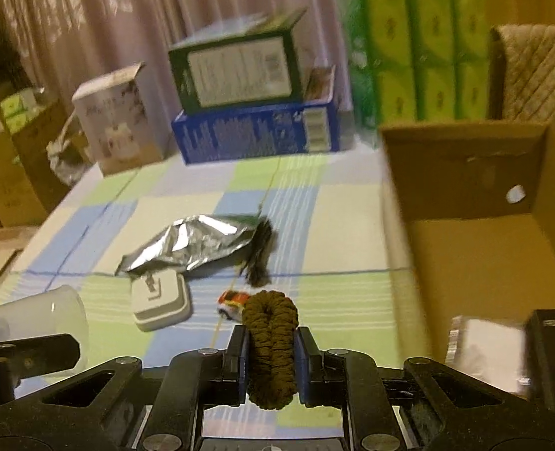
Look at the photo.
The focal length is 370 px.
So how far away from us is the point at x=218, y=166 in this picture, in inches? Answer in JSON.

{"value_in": 25.0}

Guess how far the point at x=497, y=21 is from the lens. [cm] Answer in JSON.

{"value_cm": 55.9}

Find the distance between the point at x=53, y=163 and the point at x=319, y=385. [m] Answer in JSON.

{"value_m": 1.327}

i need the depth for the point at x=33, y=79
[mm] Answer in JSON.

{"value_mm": 1621}

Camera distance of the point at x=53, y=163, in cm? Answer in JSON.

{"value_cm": 112.5}

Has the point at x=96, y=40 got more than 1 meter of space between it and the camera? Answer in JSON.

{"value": true}

